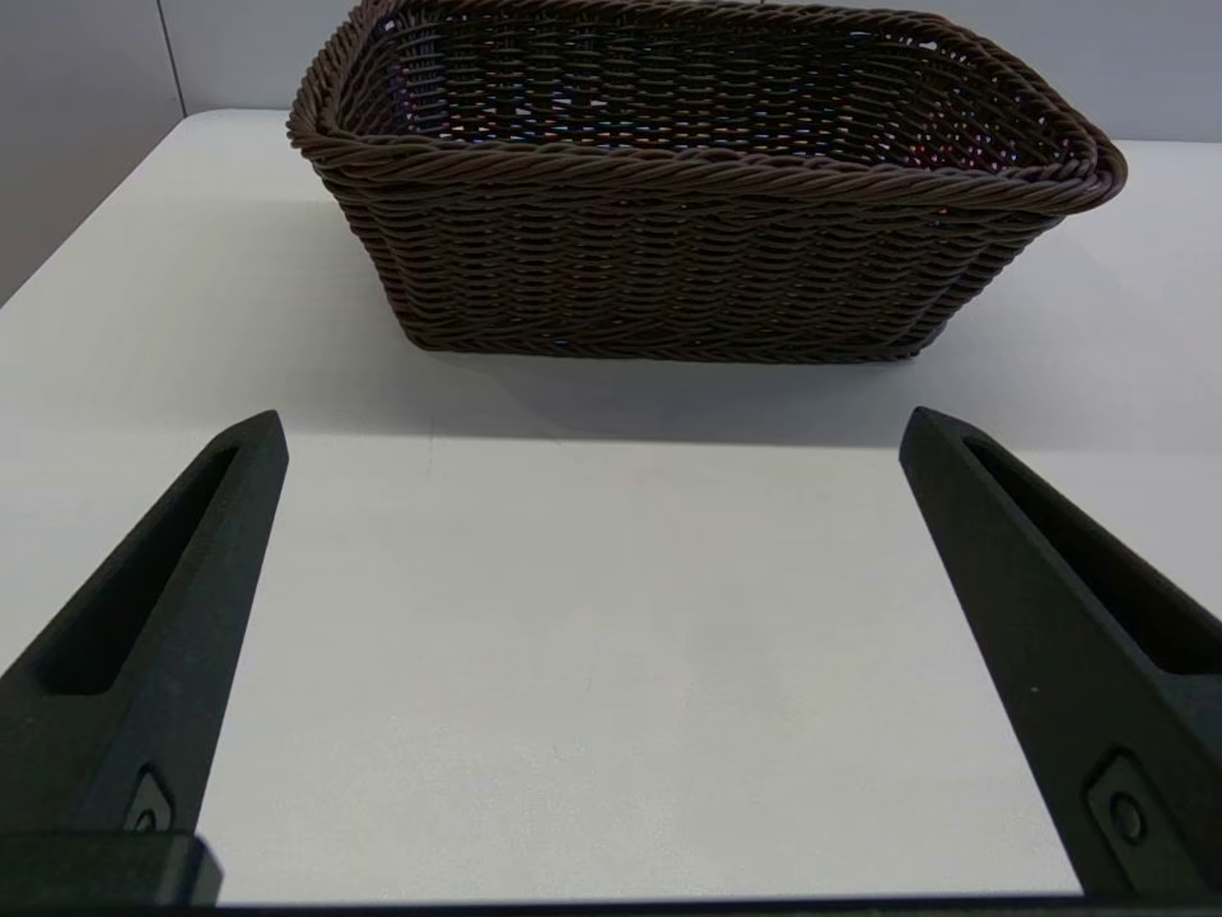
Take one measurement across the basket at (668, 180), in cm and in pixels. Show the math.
Real size ~ 26.8 cm
Edges: (316, 170), (1116, 192)
Size in pixels = sqrt((1116 - 316)**2 + (192 - 170)**2) = 800 px
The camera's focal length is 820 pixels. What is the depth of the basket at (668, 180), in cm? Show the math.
Depth = focal length * real size / size in pixels = 820 * 26.8 / 800 = 27.5 cm
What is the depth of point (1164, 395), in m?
0.35
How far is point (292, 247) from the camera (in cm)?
42.7
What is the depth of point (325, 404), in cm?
32.7
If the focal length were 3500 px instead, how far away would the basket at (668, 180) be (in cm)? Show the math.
Depth = focal length * real size / size in pixels = 3500 * 26.8 / 800 = 117.2 cm
